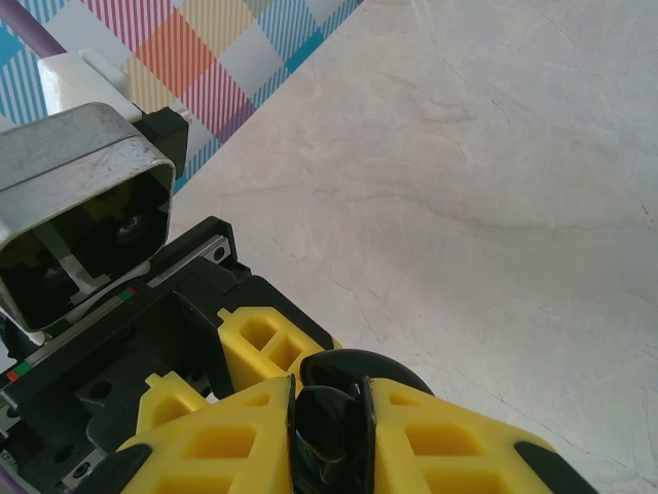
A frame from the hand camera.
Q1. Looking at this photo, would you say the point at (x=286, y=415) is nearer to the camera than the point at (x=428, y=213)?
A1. yes

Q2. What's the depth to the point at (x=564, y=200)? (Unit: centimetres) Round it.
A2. 36 cm

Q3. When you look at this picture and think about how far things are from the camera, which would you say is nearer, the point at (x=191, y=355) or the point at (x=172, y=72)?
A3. the point at (x=191, y=355)

